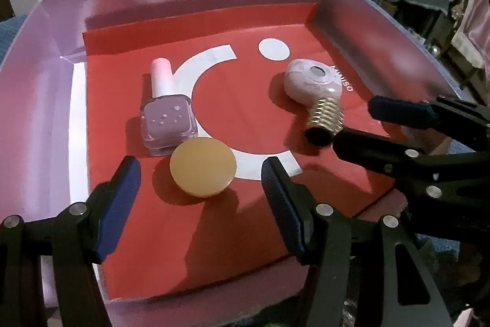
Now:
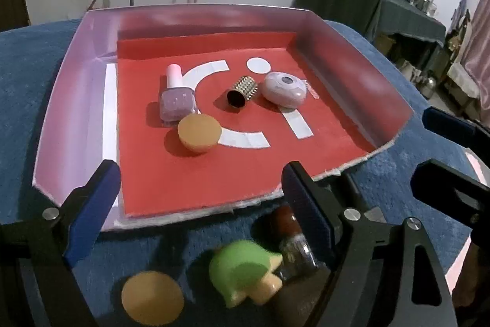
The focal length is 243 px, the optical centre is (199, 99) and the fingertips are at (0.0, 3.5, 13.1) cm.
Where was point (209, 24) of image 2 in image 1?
out of view
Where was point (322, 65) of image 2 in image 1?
[348, 43]
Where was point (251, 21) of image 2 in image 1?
out of view
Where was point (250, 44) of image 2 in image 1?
[260, 20]
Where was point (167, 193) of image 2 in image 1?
[163, 263]
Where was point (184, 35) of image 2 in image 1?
[173, 15]
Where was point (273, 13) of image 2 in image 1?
out of view
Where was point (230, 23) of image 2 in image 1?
out of view
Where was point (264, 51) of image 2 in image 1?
[279, 29]
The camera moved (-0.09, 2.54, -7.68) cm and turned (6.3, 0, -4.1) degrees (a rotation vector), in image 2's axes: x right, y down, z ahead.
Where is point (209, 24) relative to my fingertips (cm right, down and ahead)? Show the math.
Same point in image 1: out of view, so can't triangulate
Depth ≈ 30.3 cm
Right of the camera ≈ 1.3 cm
Down from the camera ≈ -9.7 cm
Offset = (right, down, depth) − fingertips = (1.3, -9.7, 30.3) − (0.0, 3.5, 13.1) = (1.3, -13.2, 17.2) cm
Would the fingertips close on that exact spot? no
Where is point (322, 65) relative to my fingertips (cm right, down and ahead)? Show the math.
Same point in image 1: (348, 43)
Lens distortion: too large to triangulate
Depth ≈ 31.3 cm
Right of the camera ≈ 17.7 cm
Down from the camera ≈ -4.9 cm
Offset = (right, down, depth) − fingertips = (17.7, -4.9, 31.3) − (0.0, 3.5, 13.1) = (17.7, -8.4, 18.2) cm
Would the fingertips close on that exact spot? no
